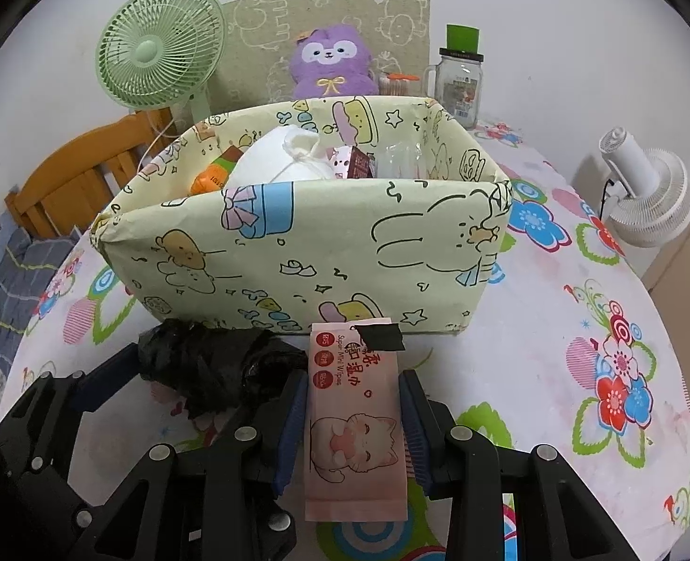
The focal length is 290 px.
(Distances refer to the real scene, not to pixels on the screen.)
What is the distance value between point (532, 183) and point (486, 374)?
0.893ft

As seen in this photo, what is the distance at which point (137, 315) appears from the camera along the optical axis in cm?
19.2

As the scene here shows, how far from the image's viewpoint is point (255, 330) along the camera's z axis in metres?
0.139

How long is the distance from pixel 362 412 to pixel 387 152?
0.166m

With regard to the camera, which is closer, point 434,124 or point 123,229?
point 123,229

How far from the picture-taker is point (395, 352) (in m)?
0.124

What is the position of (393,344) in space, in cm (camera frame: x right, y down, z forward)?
(2.2, 2.9, 12.8)

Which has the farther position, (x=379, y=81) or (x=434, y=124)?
(x=379, y=81)

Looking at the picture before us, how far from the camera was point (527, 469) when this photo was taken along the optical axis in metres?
0.057

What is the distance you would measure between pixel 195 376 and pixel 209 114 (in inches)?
19.41

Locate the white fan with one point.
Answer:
[648,194]

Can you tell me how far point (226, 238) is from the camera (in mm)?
105

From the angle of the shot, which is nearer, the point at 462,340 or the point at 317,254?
the point at 317,254

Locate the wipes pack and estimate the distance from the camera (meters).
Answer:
[355,416], 0.106 meters

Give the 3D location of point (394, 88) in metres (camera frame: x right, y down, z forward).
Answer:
(0.082, -0.336, 0.421)

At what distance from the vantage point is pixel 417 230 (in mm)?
103

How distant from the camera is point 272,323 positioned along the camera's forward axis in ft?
0.503

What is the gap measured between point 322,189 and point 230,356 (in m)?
0.087

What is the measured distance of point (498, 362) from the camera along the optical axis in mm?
147
